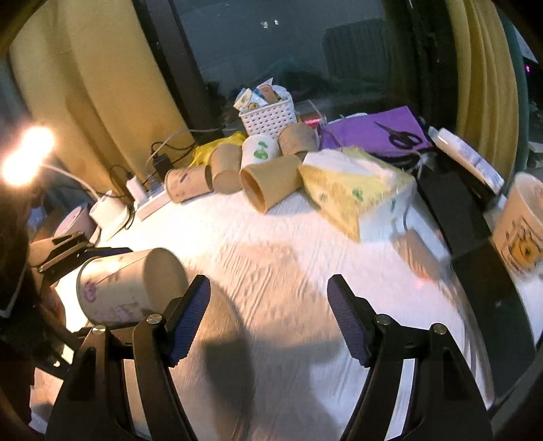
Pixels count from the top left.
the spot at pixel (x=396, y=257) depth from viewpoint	7in
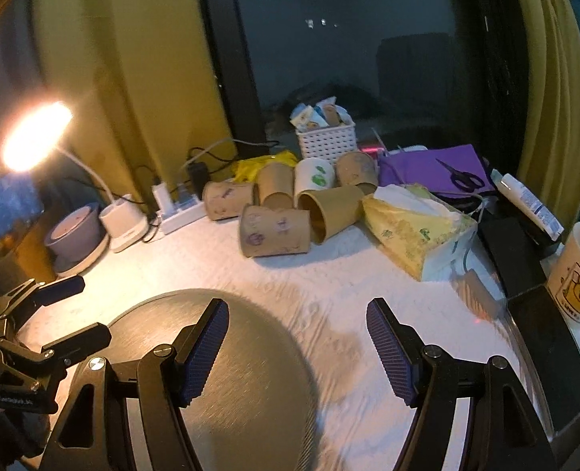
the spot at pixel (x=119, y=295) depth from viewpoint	12in
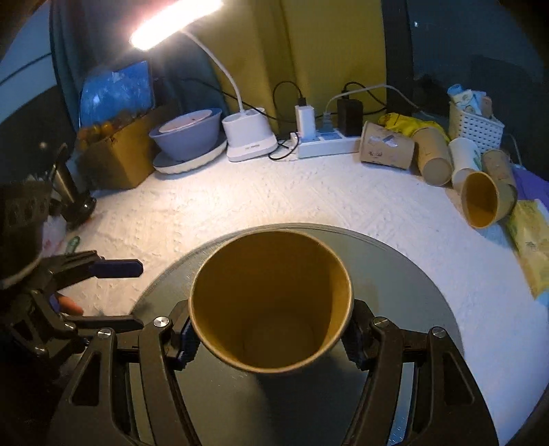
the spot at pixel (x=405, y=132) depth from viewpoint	11in
